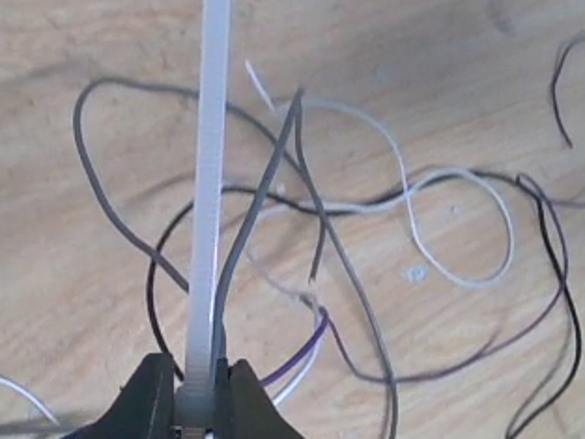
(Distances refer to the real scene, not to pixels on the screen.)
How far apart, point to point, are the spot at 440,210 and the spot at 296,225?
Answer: 9.0cm.
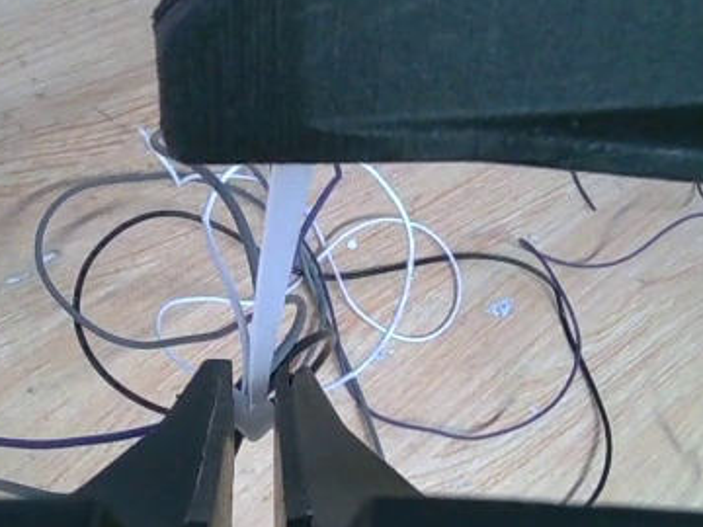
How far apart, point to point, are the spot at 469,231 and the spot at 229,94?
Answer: 34.1cm.
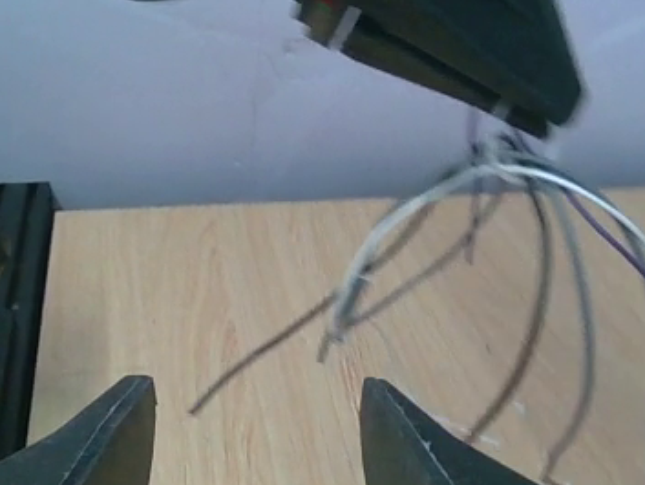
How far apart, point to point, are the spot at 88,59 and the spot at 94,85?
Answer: 2.3cm.
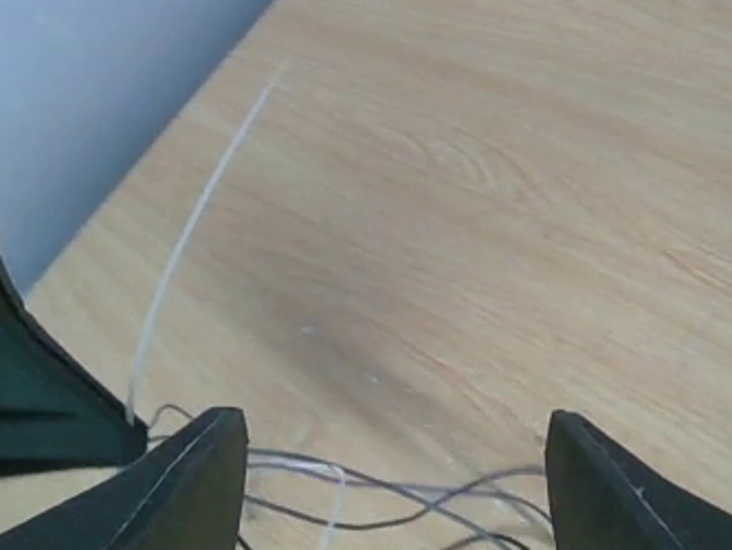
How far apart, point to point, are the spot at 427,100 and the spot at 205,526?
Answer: 52.0cm.
